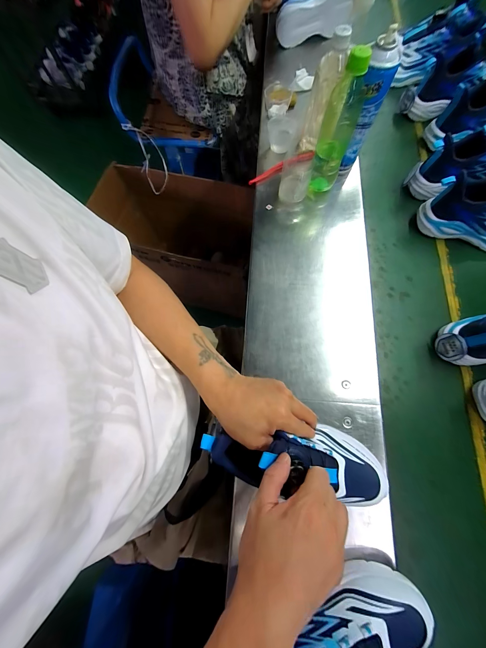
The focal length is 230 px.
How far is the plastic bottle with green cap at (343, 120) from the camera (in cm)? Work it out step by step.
Edges: (365, 45), (314, 195)
Real size ≈ 29.4 cm
Size in the image = sqrt((365 - 314)^2 + (195 - 45)^2) = 158 px
Distance from the camera = focal length * real size / size in the image = 230 * 29.4 / 158 = 42.8 cm
